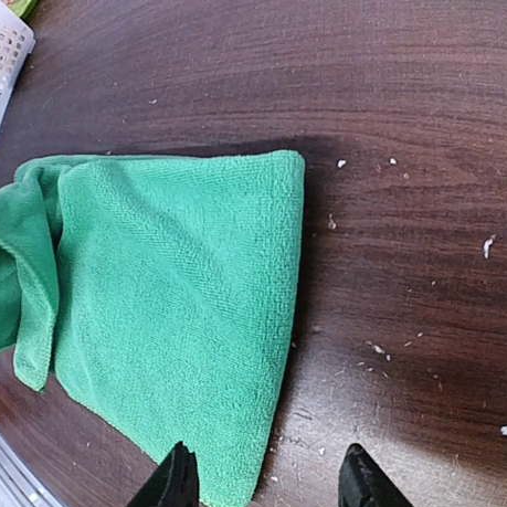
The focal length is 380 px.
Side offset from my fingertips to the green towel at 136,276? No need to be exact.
0.06 metres to the left
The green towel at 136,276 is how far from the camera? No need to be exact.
0.18 metres
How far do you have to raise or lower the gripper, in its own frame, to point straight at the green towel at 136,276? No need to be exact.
0.01 metres up
